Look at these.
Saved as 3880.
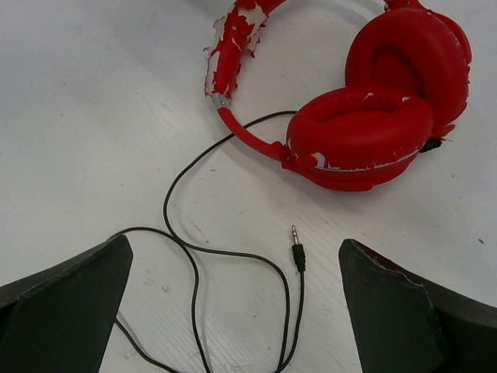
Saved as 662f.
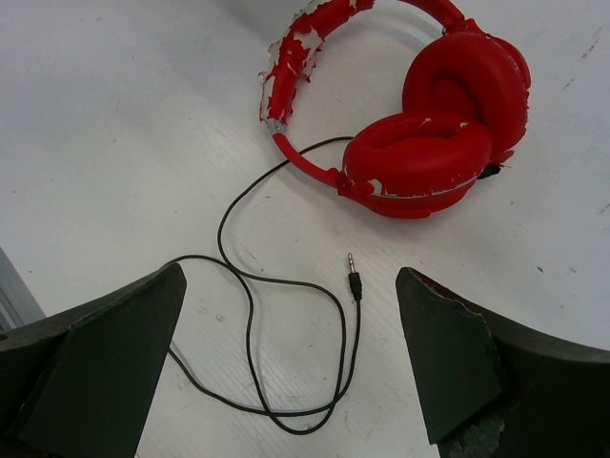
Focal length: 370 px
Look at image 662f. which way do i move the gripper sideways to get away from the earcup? Left
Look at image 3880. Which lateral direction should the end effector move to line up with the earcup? Right
